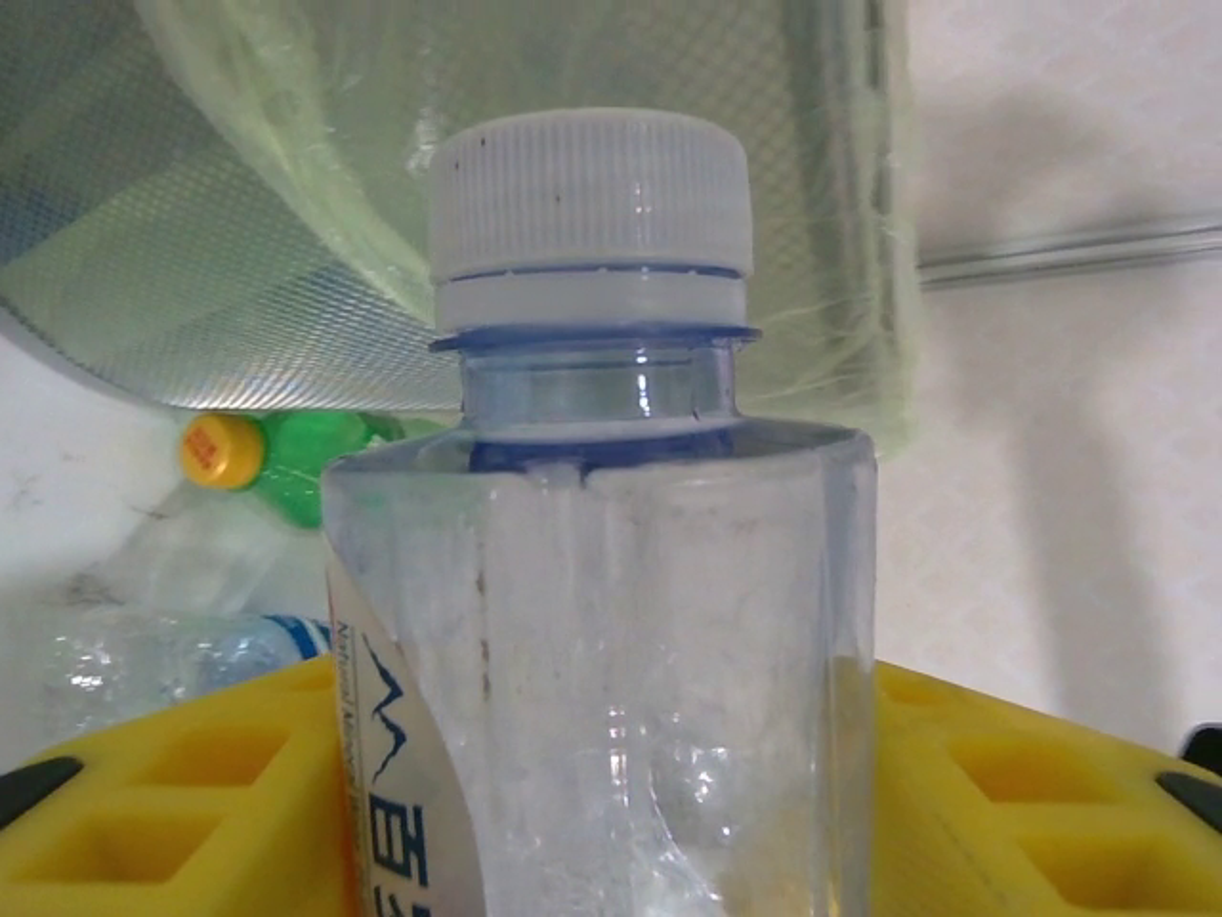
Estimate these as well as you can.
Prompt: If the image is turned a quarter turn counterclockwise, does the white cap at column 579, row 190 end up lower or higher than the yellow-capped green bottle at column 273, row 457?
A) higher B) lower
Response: A) higher

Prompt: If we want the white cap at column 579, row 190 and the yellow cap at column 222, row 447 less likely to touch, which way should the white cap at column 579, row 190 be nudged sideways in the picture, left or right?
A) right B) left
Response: A) right

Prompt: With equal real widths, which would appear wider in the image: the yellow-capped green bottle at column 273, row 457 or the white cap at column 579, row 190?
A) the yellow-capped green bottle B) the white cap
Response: B) the white cap

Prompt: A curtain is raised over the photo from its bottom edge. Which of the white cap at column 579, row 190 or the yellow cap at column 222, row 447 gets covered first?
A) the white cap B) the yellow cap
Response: B) the yellow cap

